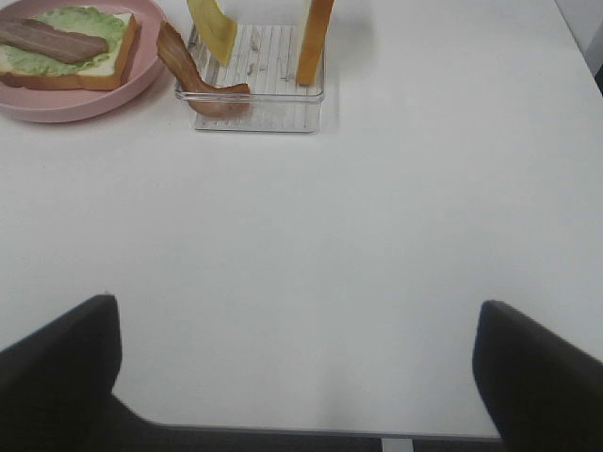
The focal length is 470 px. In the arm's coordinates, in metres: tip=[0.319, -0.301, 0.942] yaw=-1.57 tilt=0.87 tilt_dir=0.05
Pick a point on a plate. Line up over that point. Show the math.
Plate: pixel (36, 105)
Going straight down, the gripper lands at: (312, 416)
Gap right in the picture ≈ -0.264 m
Gap up in the picture ≈ 0.284 m
Picture right, in the arm's axes = (cos(yaw), sin(yaw)) = (cos(-1.57), sin(-1.57)) = (0.001, -1.000)
Picture up, in the arm's axes = (-sin(yaw), cos(yaw)) = (1.000, 0.001)
Move = gap right × picture right + gap up × picture up = -0.264 × (0.001, -1.000) + 0.284 × (1.000, 0.001) = (0.284, 0.264) m
Target = tip + move = (0.319, -0.301) + (0.284, 0.264) = (0.603, -0.037) m
Length of the move = √(0.284² + 0.264²) = 0.388 m
Lined up before moving (within 0.02 m)? 0.388 ≥ 0.02, so no
